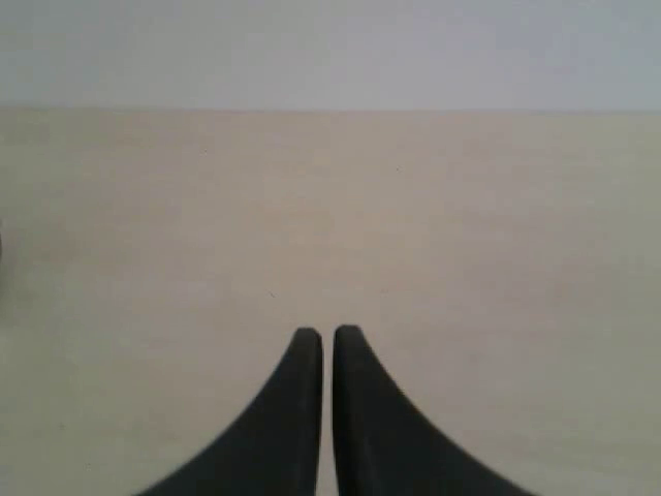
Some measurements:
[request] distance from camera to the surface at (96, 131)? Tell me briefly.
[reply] The surface at (96, 131) sits about 66.3 cm away.
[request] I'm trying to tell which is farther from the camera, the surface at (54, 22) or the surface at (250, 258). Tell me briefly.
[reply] Farther: the surface at (54, 22)
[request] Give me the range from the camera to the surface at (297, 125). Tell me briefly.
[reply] 65.2 cm from the camera.
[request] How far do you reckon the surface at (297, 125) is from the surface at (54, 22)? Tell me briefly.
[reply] Around 34.5 cm.
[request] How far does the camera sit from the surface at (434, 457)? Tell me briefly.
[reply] About 6.8 cm.
